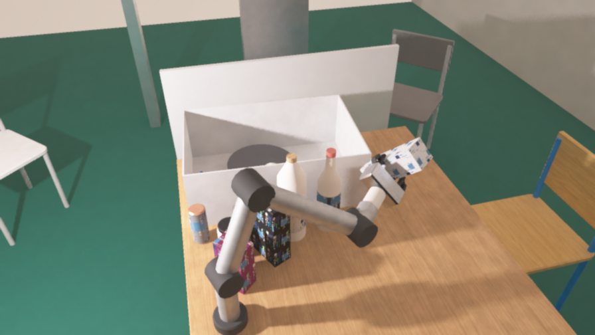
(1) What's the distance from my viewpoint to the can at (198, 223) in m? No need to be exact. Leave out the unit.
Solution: 1.4
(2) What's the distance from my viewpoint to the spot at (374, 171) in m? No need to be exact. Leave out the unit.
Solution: 1.2
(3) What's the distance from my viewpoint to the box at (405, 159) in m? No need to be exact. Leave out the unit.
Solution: 1.2
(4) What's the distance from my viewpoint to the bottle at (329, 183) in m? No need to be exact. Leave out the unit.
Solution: 1.4
